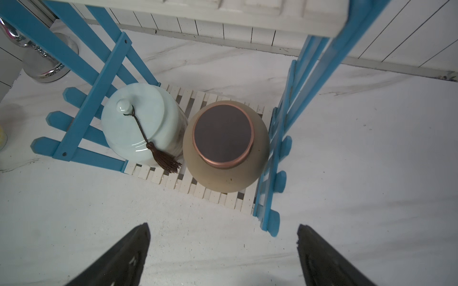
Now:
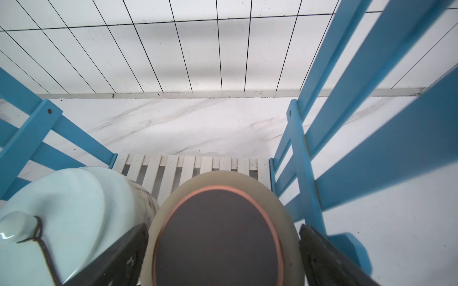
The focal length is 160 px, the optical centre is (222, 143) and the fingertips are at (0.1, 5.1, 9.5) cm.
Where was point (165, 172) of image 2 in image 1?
[194, 103]
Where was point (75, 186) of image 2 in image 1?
[148, 93]
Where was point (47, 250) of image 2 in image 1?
[138, 121]
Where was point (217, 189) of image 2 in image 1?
[227, 105]
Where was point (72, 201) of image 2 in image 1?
[147, 100]
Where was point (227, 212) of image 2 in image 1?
[230, 117]
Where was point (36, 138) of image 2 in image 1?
[119, 60]
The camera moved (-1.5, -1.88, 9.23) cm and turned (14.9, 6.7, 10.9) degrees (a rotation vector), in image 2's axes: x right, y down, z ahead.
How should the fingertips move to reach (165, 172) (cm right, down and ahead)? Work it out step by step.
In image 1: (194, 103)
Lens distortion: small, but non-square pixels can throw off triangulation
Estimated depth ≈ 27.3 cm
Right of the camera ≈ -9.8 cm
Down from the camera ≈ 4.7 cm
From the fingertips = (right, down, depth) - fingertips = (-9.8, 4.7, 27.3) - (0.1, 5.1, 9.5) = (-9.9, -0.4, 17.8) cm
Between the fingers? no
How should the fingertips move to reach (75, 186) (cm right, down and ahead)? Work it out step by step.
In image 1: (148, 93)
Lens distortion: small
Without the rotation = (148, 93) rotated by (-14.9, -6.7, -10.9) degrees = (122, 151)
Parallax in x = 122 - 75 = 47 px
Pixels from centre = 122 - 222 = -100 px
Depth = (focal length × move right - pixels from centre × move ahead) / parallax = (160 × (-1.5) - (-100) × 9.23) / 47 = (-240 - (-923)) / 47 = 683 / 47 = 14.5 cm
Right of the camera ≈ -13.3 cm
Down from the camera ≈ 3.6 cm
From the fingertips = (right, down, depth) - fingertips = (-13.3, 3.6, 14.5) - (0.1, 5.1, 9.5) = (-13.4, -1.5, 5.0) cm
Between the fingers? no
